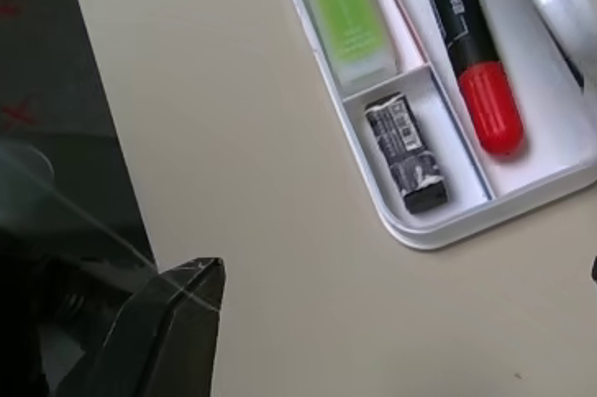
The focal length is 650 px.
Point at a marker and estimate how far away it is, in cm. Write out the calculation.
Pixel: (487, 95)
Opposite edges: (438, 27), (483, 12)
Span in pixels = √((483 − 438)² + (27 − 12)²) = 47 px
Real span ≈ 1.7 cm
Depth = focal length × real span ÷ span in pixels = 650 × 1.7 ÷ 47 = 23.5 cm
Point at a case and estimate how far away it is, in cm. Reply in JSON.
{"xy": [560, 150], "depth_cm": 22.3}
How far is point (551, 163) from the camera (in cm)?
22.3
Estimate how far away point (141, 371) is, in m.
0.085
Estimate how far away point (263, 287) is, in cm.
23.5
